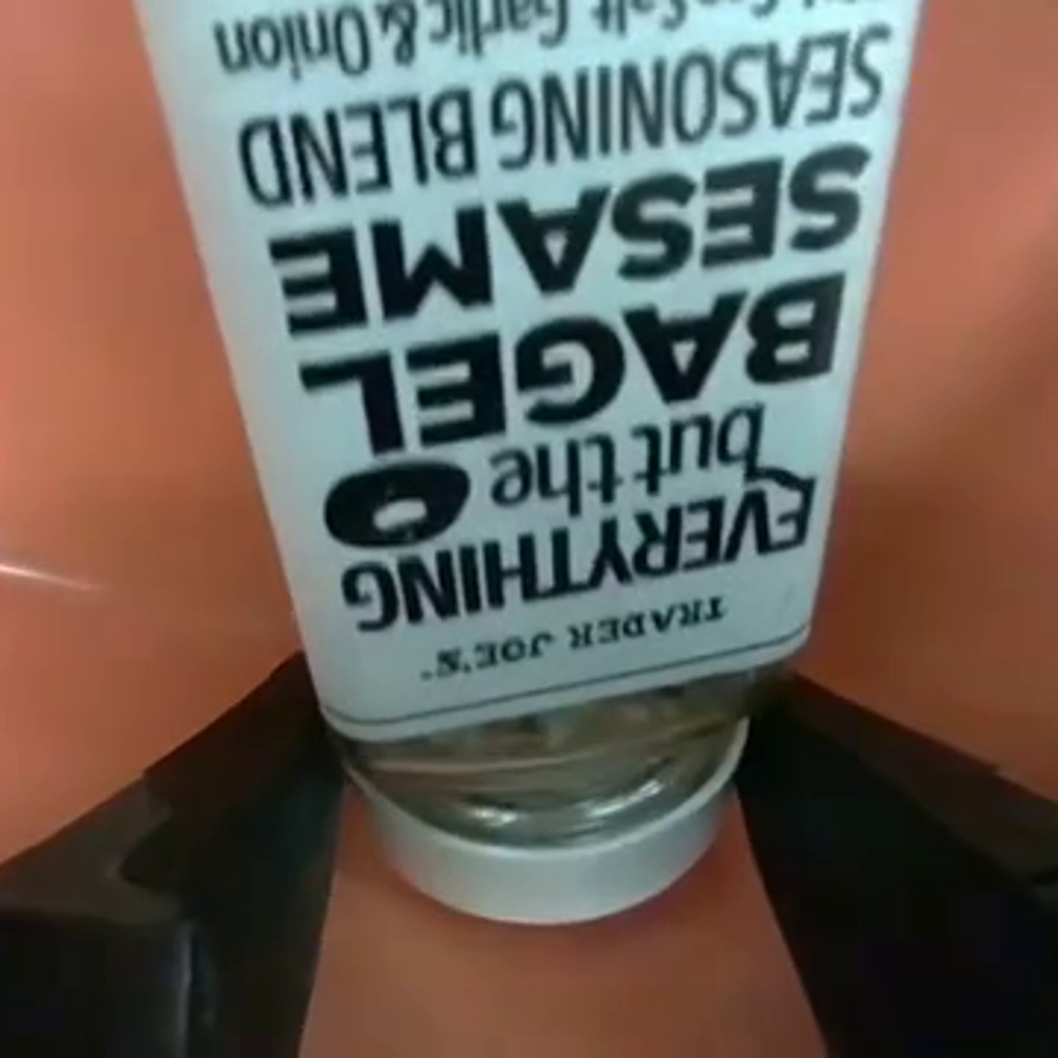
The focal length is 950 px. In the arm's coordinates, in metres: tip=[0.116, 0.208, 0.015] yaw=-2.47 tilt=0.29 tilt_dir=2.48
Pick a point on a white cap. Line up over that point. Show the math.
White cap: at (551, 871)
Going straight down, the gripper lands at: (538, 694)
Gap right in the picture ≈ -0.002 m
Gap up in the picture ≈ -0.004 m
Picture right, in the arm's axes = (cos(yaw), sin(yaw)) = (cos(-2.47), sin(-2.47)) = (-0.783, -0.622)
Picture up, in the arm's axes = (-sin(yaw), cos(yaw)) = (0.622, -0.783)
Move = gap right · picture right + gap up · picture up = -0.002 · (-0.783, -0.622) + (-0.004) · (0.622, -0.783) = (-0.001, 0.004) m
Goal = tip + move = (0.116, 0.208) + (-0.001, 0.004) = (0.115, 0.212) m
Distance to move = √((-0.001)² + 0.004²) = 0.004 m
Already lined up (within 0.02 m)? 0.004 < 0.02, so yes
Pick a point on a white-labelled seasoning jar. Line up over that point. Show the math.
White-labelled seasoning jar: at (524, 386)
Going straight down, the gripper lands at: (538, 694)
Gap right in the picture ≈ -0.006 m
Gap up in the picture ≈ 0.048 m
Picture right, in the arm's axes = (cos(yaw), sin(yaw)) = (cos(-2.47), sin(-2.47)) = (-0.783, -0.622)
Picture up, in the arm's axes = (-sin(yaw), cos(yaw)) = (0.622, -0.783)
Move = gap right · picture right + gap up · picture up = -0.006 · (-0.783, -0.622) + 0.048 · (0.622, -0.783) = (0.035, -0.034) m
Goal = tip + move = (0.116, 0.208) + (0.035, -0.034) = (0.151, 0.174) m
Distance to move = √(0.035² + (-0.034)²) = 0.049 m
Already lined up (within 0.02 m)? 0.049 ≥ 0.02, so no
